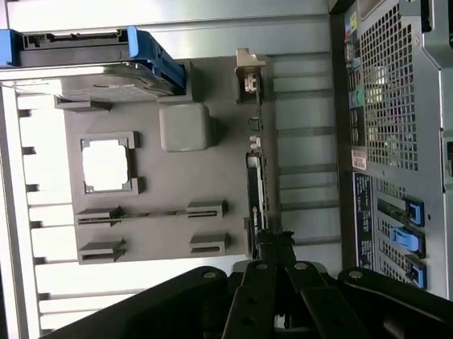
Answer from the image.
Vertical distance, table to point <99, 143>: 2.2 cm
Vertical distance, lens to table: 33.3 cm
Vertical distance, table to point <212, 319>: 23.7 cm
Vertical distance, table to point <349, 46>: 2.2 cm
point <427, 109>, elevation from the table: 14.6 cm
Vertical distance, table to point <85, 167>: 2.4 cm
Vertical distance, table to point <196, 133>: 14.3 cm
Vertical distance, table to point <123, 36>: 15.5 cm
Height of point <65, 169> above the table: 0.0 cm
